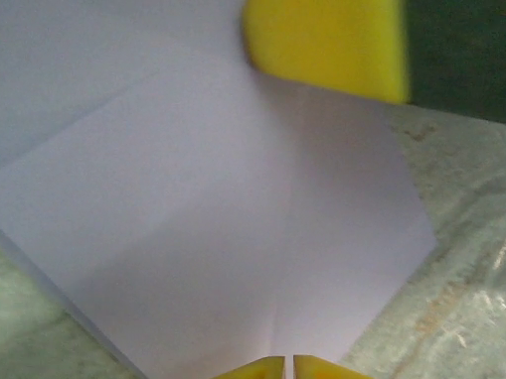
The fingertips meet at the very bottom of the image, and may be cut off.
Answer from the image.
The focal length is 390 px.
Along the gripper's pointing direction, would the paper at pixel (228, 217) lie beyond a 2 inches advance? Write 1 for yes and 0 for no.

0

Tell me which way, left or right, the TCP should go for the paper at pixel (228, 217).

Pretty sure it's left.

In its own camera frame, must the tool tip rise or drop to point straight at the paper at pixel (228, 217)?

Move the hand up.

